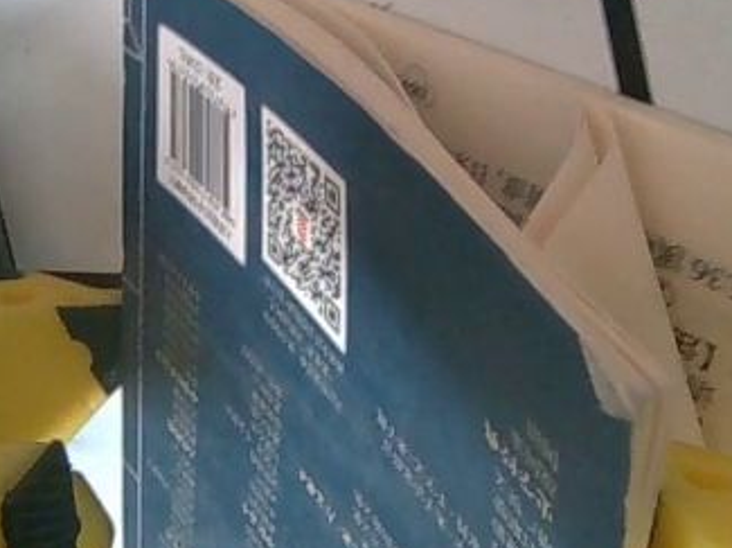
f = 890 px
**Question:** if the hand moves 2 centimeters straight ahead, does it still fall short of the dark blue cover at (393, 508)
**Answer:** no

